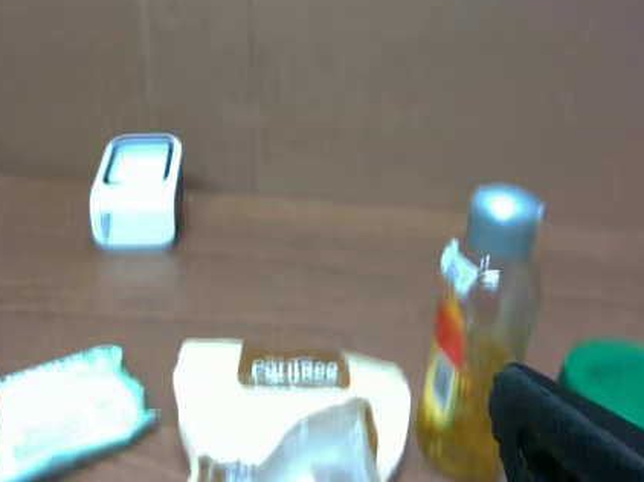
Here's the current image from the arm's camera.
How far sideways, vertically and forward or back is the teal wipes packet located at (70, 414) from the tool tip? left: 113 millimeters / down: 169 millimeters / forward: 147 millimeters
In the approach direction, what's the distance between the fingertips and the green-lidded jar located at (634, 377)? 108 millimeters
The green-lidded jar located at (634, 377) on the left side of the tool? no
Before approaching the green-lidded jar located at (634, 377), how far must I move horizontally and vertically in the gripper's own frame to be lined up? right: 180 millimeters / down: 101 millimeters
